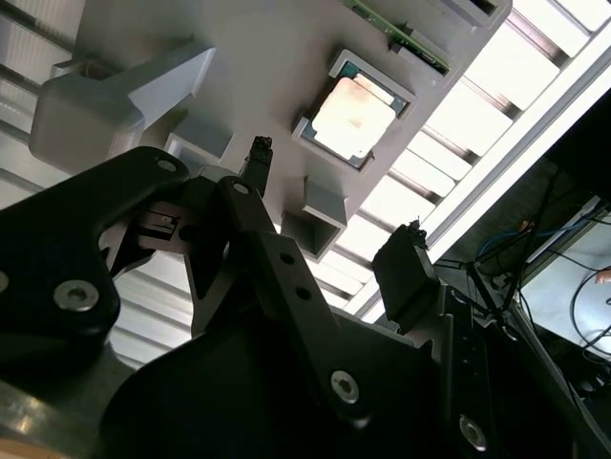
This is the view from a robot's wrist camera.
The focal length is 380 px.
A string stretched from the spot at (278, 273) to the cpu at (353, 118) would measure eighteen centimetres.
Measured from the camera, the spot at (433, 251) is thirty-two centimetres away.
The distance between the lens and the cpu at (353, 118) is twenty-four centimetres.
